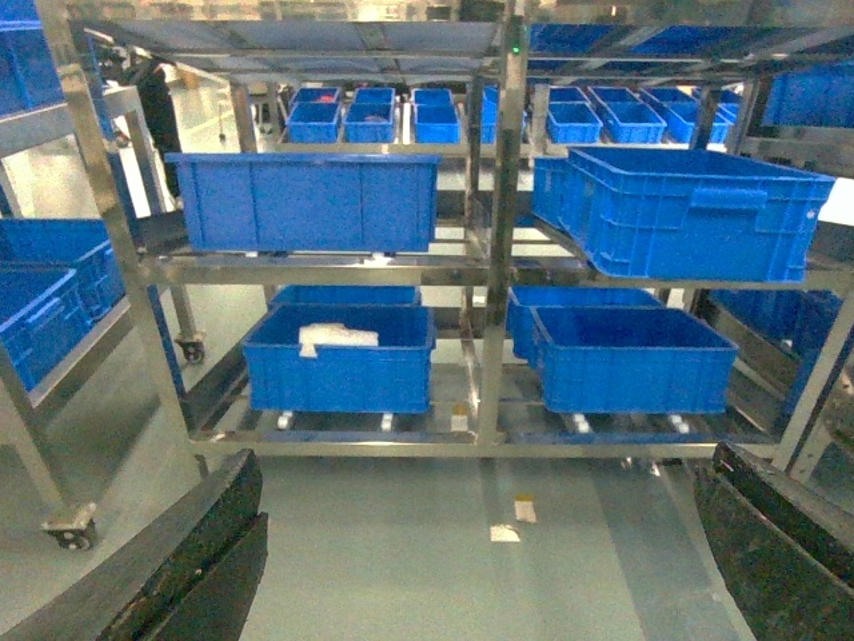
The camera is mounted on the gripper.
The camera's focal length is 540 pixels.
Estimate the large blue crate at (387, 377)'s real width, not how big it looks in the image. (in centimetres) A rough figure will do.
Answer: Probably around 41 centimetres.
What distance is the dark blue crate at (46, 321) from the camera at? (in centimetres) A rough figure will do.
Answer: 114 centimetres from the camera.
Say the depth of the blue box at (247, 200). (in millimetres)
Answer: It's 963 millimetres away.
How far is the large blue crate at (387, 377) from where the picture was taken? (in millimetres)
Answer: About 1219 millimetres.
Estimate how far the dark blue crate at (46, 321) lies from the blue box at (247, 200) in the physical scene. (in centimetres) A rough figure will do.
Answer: Roughly 56 centimetres.
